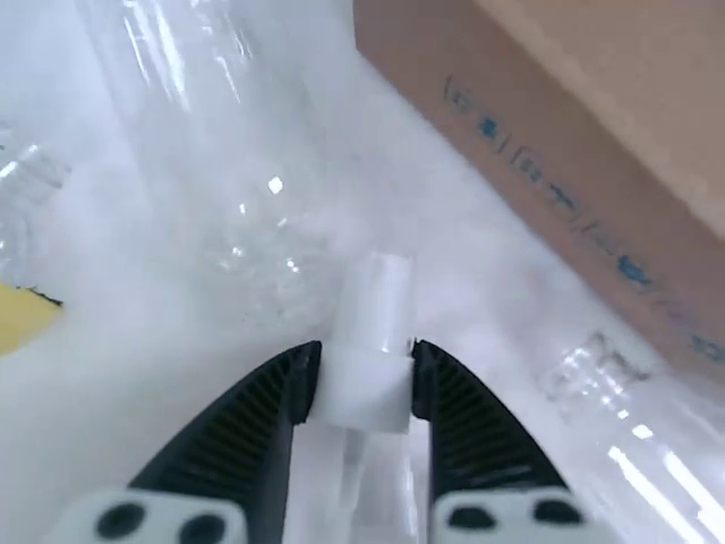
Operator: How far from the camera would you say the spot at column 272, row 83 is? No need to be exact. Tell me briefly.
Robot: The depth is 0.15 m.
Operator: What's the range from the camera to the spot at column 365, row 88? No need to be exact. Tell me briefly.
Robot: 0.14 m.
Operator: Looking at this photo, what's the depth of the spot at column 25, row 183? No need to be exact. Tell me briefly.
Robot: It's roughly 0.14 m from the lens.
Operator: What's the depth of the spot at column 622, row 392 in this frame? No need to be exact. Tell me briefly.
Robot: That's 0.13 m.
Operator: how far is it the spot at column 126, row 281 to the spot at column 164, row 413
No need to be exact. Tell me briefly.
Robot: It's about 0.04 m.
Operator: Need depth of the spot at column 164, row 413 from the camera. No need to be exact. Tell me briefly.
Robot: Approximately 0.13 m.
Operator: distance from the spot at column 272, row 83 to the spot at column 431, row 334? No need to be exact. Tell me briefly.
Robot: That's roughly 0.08 m.
